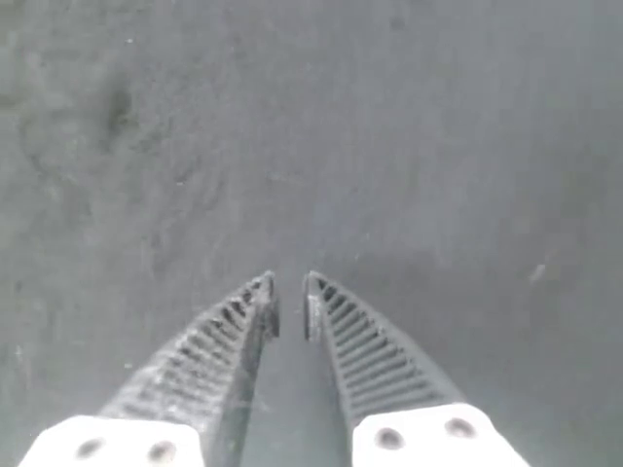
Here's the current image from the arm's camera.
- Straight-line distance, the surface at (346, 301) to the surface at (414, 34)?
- 12.8cm.
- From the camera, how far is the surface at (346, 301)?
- 11.5cm.
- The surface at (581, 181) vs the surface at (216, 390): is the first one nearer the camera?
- Nope.
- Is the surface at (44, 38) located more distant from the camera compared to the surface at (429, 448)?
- Yep.
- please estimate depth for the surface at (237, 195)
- 16.6cm.
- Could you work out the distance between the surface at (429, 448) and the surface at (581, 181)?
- 14.1cm.
